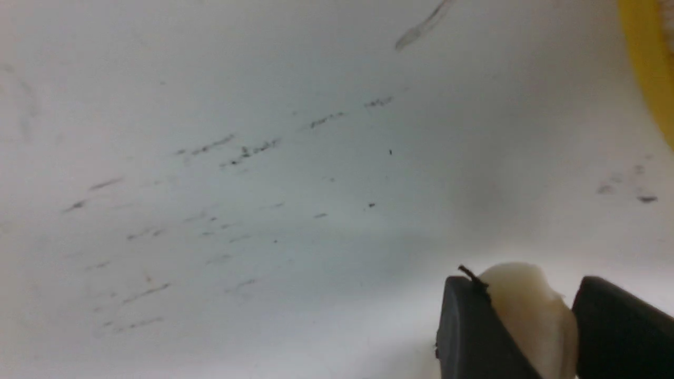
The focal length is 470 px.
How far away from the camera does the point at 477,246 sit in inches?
5.08

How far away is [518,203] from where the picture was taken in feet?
0.41

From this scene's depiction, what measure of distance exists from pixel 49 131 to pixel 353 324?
9.8cm

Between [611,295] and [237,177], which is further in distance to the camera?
[237,177]

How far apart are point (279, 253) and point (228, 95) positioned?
45 mm

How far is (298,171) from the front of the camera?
126mm

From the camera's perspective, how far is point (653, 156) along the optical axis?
0.12 metres

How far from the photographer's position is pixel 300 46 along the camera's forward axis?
0.12 meters

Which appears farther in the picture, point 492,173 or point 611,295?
point 492,173

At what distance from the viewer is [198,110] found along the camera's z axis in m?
0.12

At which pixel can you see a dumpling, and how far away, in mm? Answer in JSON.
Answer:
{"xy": [527, 316], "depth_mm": 112}

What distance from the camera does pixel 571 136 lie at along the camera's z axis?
12.0cm

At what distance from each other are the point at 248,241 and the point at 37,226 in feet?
0.20

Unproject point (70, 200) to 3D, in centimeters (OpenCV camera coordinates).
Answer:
(-7.4, 0.1, 13.1)

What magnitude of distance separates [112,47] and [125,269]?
61 millimetres

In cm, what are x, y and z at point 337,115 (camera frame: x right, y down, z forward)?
(-0.1, -2.1, 12.2)

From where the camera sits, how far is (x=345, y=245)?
0.431ft

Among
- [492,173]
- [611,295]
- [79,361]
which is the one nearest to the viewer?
[611,295]
